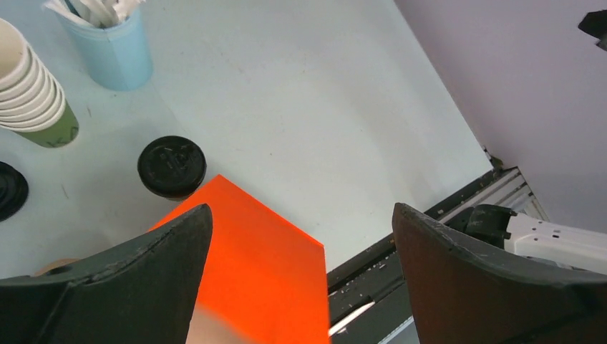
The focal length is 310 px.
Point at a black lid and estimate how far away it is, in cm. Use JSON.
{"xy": [171, 164], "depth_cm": 42.5}
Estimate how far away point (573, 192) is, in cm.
71.7
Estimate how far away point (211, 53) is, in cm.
62.4
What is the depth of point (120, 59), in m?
0.474
